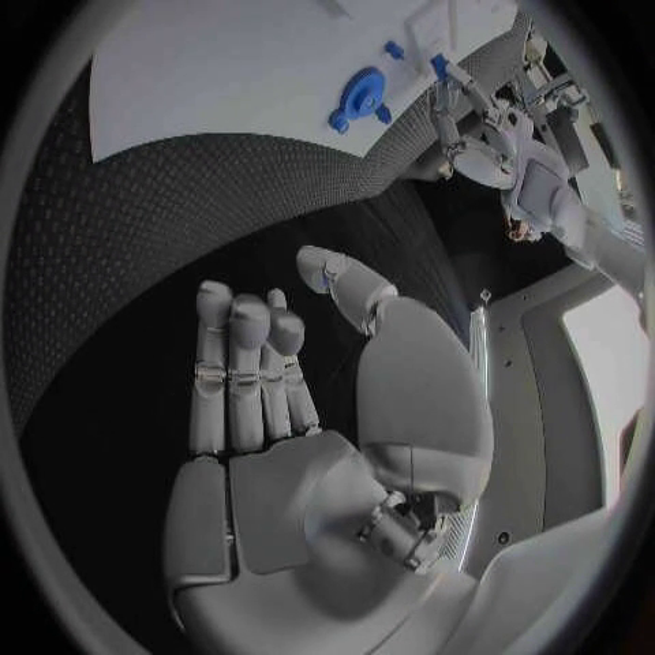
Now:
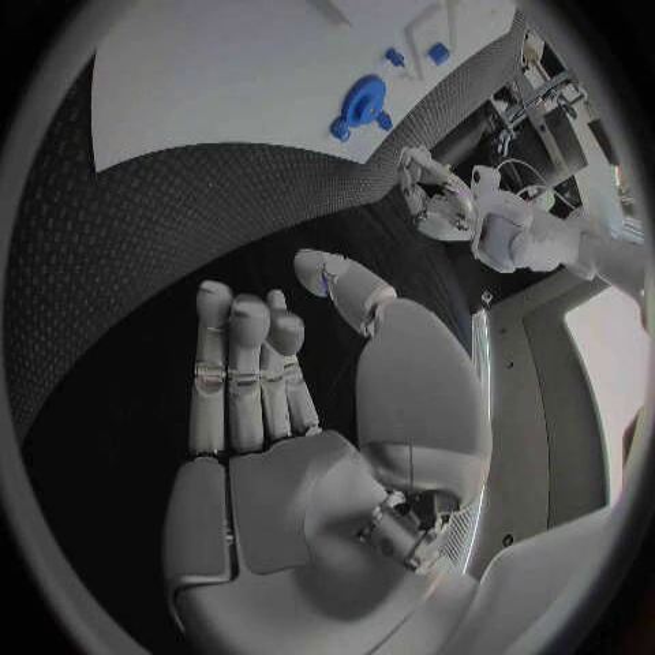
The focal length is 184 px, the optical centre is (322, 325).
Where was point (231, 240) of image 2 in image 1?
[228, 232]
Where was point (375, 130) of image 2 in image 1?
[374, 123]
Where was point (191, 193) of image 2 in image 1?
[188, 183]
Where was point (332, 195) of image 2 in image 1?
[330, 189]
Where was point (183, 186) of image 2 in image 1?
[180, 176]
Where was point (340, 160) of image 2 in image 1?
[338, 153]
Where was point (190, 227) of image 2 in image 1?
[187, 218]
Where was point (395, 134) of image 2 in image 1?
[394, 128]
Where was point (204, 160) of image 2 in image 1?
[201, 150]
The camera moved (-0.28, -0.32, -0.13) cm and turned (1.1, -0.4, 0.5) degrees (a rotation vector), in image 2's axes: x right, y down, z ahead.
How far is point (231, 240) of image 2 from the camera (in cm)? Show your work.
Match in image 1: (228, 232)
Lens distortion: too large to triangulate
Depth by eye ≈ 24.6 cm
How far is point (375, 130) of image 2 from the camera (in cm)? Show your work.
Match in image 1: (374, 123)
Lens distortion: too large to triangulate
Depth by eye ≈ 22.8 cm
